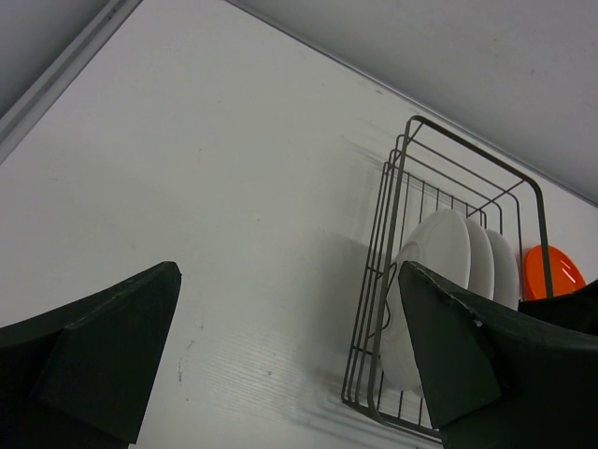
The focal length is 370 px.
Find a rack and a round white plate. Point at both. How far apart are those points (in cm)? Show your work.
Rack: pixel (476, 184), depth ≈ 66.1 cm
Round white plate: pixel (505, 264), depth ≈ 33.4 cm
Offset in the image plane ≈ 17.3 cm
Depth offset = 66.1 − 33.4 = 32.7 cm
Straight-line distance = √(offset in the image plane² + depth offset²) = √(17.3² + 32.7²) = 37.0 cm
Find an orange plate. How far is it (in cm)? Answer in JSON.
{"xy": [567, 280], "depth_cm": 64.4}
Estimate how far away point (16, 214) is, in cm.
36.6
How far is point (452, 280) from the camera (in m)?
0.318
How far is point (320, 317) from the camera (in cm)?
44.6
